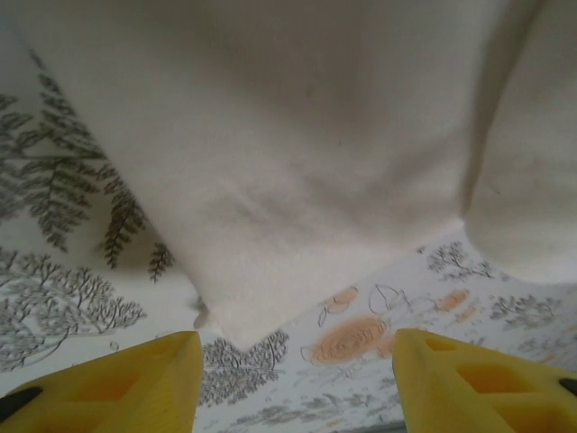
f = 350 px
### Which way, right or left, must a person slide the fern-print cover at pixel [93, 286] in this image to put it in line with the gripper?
right

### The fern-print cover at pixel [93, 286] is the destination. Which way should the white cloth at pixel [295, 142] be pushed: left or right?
left

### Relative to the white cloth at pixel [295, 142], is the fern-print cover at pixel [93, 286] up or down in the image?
down

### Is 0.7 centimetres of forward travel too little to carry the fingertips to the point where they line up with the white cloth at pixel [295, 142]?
Yep.

